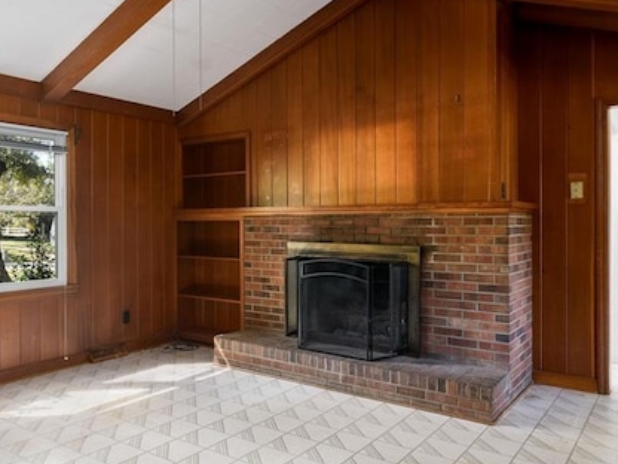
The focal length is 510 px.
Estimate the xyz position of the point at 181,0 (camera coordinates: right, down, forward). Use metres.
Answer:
(-0.94, -1.71, 3.68)

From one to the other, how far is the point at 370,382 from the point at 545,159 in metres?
2.17

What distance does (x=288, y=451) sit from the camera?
2.82m

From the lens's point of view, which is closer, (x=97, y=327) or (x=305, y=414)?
(x=305, y=414)

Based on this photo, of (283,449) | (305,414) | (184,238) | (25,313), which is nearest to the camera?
(283,449)

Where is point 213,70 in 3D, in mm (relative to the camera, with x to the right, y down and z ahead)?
(-915, -1527, 4749)

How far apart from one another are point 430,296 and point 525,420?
100 cm

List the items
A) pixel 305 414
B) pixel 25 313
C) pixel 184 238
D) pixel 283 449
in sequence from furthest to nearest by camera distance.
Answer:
pixel 184 238
pixel 25 313
pixel 305 414
pixel 283 449

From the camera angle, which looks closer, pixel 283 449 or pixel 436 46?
pixel 283 449

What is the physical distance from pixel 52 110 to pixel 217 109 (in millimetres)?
1609

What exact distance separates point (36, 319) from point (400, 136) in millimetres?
3345

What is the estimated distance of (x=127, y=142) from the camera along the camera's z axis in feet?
15.9

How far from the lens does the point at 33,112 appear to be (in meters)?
4.05

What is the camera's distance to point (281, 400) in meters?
3.63

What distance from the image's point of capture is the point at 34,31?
3443 millimetres

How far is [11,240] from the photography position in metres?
3.96

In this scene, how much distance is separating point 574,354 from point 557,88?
6.55ft

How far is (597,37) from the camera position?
13.0ft

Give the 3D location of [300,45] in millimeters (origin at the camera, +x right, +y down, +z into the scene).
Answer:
(-86, -1678, 4602)

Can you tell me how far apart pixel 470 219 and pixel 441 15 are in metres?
1.52

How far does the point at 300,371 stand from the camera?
13.2ft

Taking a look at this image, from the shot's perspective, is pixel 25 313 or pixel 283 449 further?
pixel 25 313

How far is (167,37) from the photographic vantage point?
4.05 m
